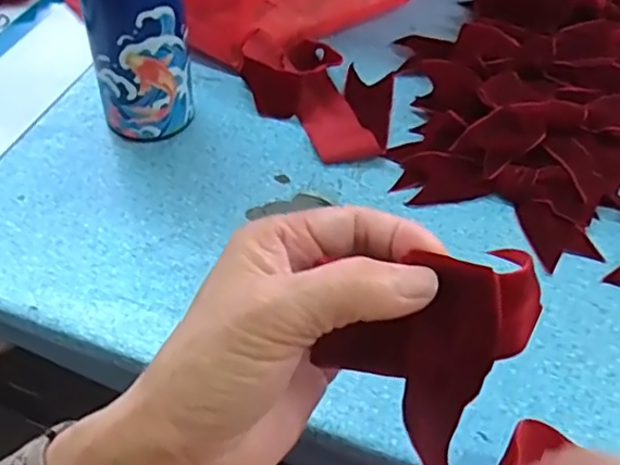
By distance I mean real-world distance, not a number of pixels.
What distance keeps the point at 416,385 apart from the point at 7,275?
0.27m

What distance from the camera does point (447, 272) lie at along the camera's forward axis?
0.688ft

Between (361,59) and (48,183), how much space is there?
0.27 m

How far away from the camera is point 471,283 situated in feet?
0.68

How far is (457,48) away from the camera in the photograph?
49.7cm

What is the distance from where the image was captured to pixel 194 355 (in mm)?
196

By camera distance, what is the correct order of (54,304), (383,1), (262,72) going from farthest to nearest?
(383,1), (262,72), (54,304)

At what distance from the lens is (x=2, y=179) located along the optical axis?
42.9 centimetres

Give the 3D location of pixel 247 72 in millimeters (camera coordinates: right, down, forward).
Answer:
(-47, -122, 488)

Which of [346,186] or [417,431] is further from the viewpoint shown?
[346,186]

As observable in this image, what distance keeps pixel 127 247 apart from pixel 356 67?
0.795ft

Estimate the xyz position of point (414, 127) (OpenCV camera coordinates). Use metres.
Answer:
(0.079, -0.079, 0.486)

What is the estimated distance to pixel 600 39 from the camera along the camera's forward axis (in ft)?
1.54

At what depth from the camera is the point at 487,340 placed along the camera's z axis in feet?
0.70

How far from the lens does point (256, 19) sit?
49.3 cm

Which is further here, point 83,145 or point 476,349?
point 83,145

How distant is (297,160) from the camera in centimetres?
45.6

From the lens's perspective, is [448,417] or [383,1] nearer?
[448,417]

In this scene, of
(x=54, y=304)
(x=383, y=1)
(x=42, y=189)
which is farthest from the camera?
(x=383, y=1)

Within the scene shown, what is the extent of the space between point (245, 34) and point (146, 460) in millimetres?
363

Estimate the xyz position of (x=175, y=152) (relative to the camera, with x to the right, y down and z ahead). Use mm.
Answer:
(-94, -56, 452)

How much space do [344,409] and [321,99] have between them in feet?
0.81

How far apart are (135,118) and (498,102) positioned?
25.4 cm
